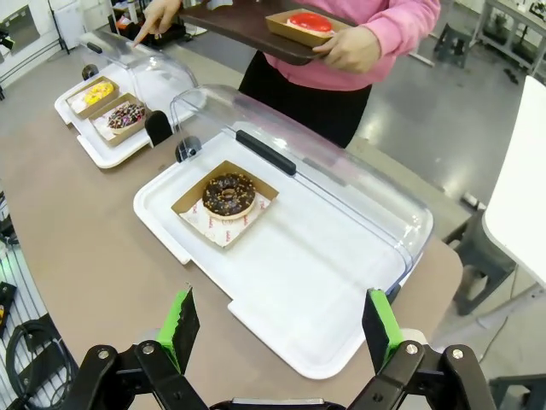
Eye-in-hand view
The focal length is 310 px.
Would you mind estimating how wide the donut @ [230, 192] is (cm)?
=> 9.2 cm, roughly.
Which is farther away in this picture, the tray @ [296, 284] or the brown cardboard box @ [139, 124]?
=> The brown cardboard box, I'd say.
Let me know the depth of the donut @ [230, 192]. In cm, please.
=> About 53.6 cm.
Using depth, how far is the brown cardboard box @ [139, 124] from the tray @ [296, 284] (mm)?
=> Around 499 mm.
